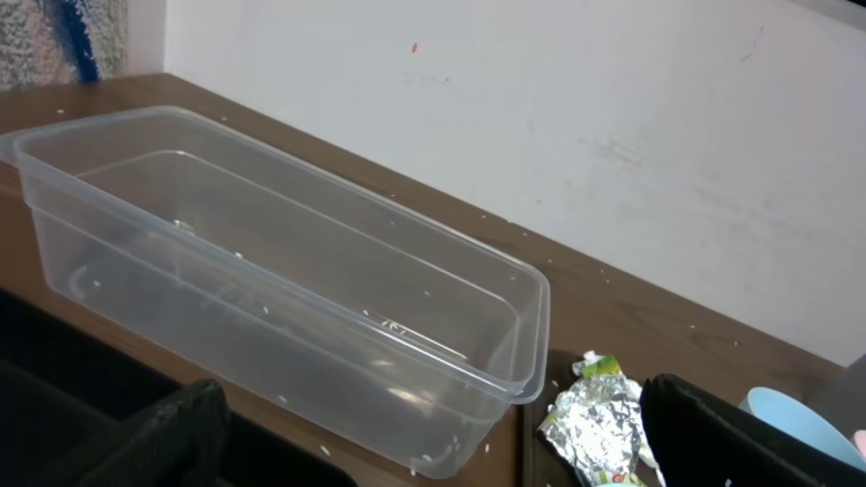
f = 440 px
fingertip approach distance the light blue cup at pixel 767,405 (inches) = 6
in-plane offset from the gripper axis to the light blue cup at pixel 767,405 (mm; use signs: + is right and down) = (+233, +163)
